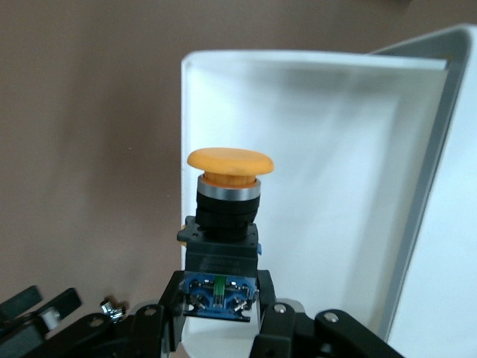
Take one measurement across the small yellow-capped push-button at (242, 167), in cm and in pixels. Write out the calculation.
Actual span ≈ 3.7 cm
Opposite edges: (189, 164), (271, 170)
Span in the image = √((271 - 189)² + (170 - 164)²) = 82 px
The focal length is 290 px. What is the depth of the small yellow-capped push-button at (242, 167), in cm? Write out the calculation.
Depth = focal length · actual span / span in the image = 290 · 3.7 / 82 = 13.1 cm
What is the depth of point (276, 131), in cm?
22.2
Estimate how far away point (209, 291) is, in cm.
13.3
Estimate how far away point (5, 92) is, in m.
0.420
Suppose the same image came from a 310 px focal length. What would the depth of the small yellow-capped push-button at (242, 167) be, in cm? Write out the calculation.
Depth = focal length · actual span / span in the image = 310 · 3.7 / 82 = 14.0 cm
